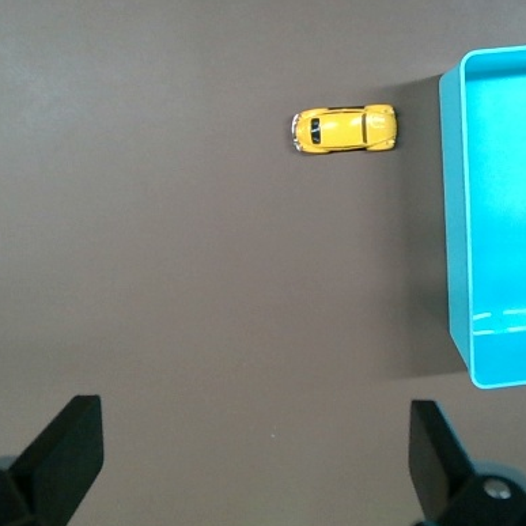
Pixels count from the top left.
Let me know whether the car exceeds 0.11 m in width. Yes or no? -> no
depth of the car
Roughly is fine. -> 0.56 m
The car: how long? Roughly is fine. -> 0.11 m
